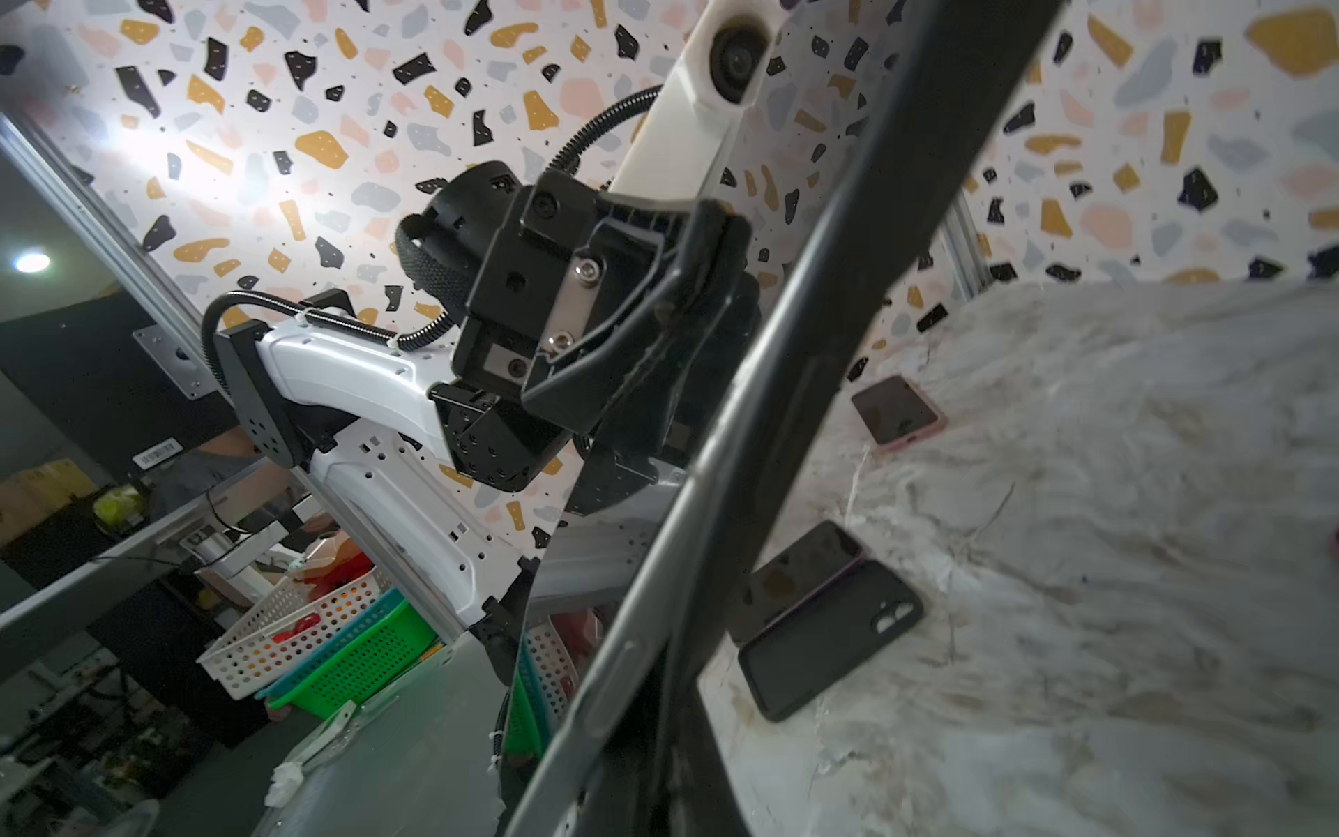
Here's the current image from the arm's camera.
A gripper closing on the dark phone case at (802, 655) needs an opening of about 2.6 inches.
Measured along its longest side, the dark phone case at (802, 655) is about 5.9 inches.
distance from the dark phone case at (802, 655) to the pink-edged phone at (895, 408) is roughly 13.0 inches
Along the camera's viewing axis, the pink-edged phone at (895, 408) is 23.1 inches out.
